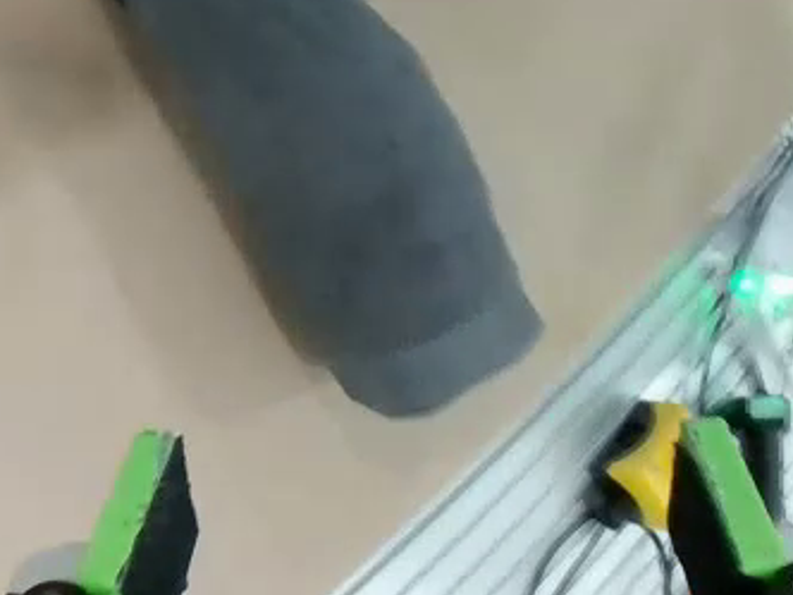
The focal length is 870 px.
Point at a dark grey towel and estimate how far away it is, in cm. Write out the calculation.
Pixel: (349, 175)
Endpoints: (222, 186), (429, 78)
Size in the image = √((429 − 222)² + (186 − 78)²) = 233 px
Real size ≈ 8.3 cm
Depth = focal length × real size ÷ size in the image = 870 × 8.3 ÷ 233 = 31.0 cm
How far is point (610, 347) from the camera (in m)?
0.68
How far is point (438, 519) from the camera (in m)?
0.57
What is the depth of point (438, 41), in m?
0.40
